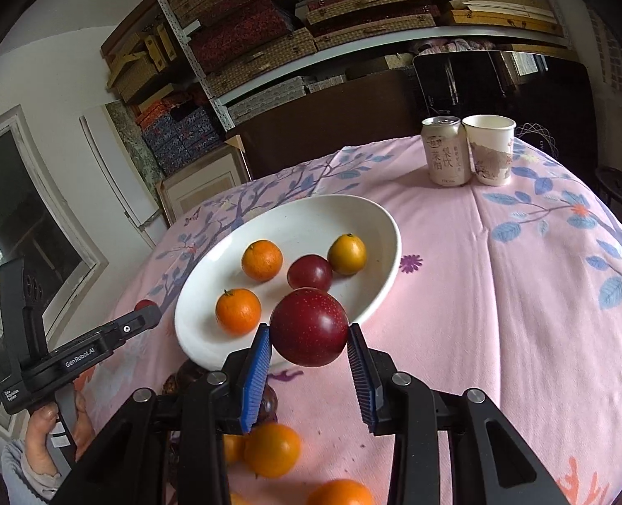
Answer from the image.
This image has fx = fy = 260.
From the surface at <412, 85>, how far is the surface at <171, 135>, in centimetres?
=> 131.8 cm
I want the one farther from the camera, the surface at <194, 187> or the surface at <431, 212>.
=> the surface at <194, 187>
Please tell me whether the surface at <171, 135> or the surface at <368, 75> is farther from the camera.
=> the surface at <171, 135>
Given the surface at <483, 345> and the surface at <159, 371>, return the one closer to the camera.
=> the surface at <483, 345>
